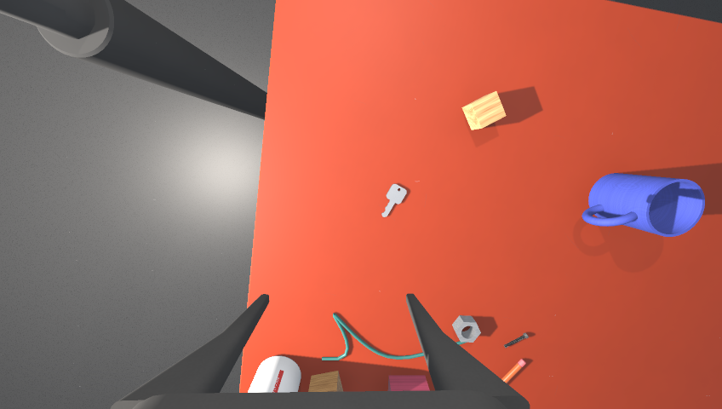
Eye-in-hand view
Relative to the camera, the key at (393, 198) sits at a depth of 0.39 m.
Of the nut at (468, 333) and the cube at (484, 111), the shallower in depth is the cube.
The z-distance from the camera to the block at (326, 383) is 0.42 m.
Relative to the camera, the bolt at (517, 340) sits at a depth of 0.43 m.
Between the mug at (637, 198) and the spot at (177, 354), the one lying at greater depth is the spot at (177, 354).
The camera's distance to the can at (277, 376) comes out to 0.39 m.
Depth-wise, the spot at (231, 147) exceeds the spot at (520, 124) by 0.73 m.
